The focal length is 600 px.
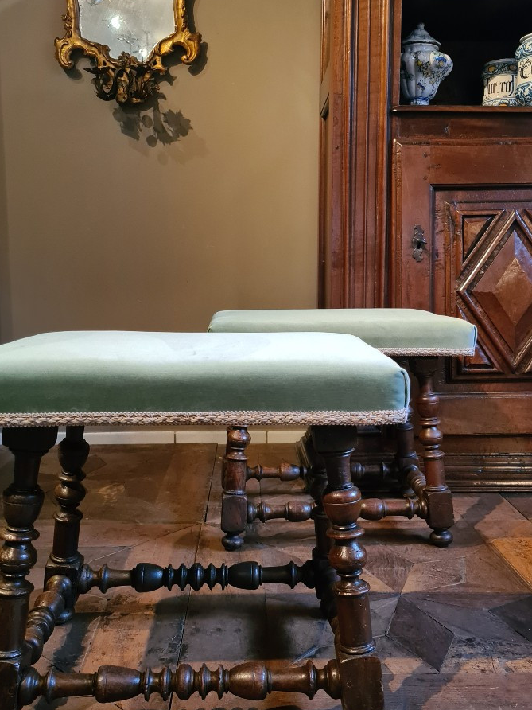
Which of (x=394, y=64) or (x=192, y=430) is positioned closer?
(x=394, y=64)

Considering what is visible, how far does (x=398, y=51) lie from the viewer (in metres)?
1.68

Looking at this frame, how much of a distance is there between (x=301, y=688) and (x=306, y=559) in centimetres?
55

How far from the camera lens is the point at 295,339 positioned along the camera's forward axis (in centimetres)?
84

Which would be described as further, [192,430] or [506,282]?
[192,430]

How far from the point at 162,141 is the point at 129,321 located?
2.15 ft

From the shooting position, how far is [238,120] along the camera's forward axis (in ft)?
6.97

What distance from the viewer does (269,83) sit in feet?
6.95

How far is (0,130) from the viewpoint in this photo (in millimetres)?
2113

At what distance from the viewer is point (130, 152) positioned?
213 cm

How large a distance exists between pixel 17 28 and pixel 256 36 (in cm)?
83

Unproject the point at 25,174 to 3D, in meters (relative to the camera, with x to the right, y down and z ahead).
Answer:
(-0.86, -0.64, 2.13)

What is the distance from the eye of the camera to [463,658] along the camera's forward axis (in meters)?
0.93

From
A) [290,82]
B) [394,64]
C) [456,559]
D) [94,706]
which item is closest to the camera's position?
[94,706]

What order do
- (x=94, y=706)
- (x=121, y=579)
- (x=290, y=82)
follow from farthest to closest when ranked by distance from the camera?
(x=290, y=82), (x=121, y=579), (x=94, y=706)

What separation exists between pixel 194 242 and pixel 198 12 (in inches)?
31.0

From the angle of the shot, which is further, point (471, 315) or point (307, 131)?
point (307, 131)

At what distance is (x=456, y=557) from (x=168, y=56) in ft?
5.99

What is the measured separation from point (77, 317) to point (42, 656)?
1421 mm

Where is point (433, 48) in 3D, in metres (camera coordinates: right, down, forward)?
(0.49, -0.89, 1.74)

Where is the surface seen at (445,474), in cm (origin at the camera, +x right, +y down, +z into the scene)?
(52, 34, 173)

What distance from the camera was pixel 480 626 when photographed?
1020mm

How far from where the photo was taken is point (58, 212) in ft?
7.04
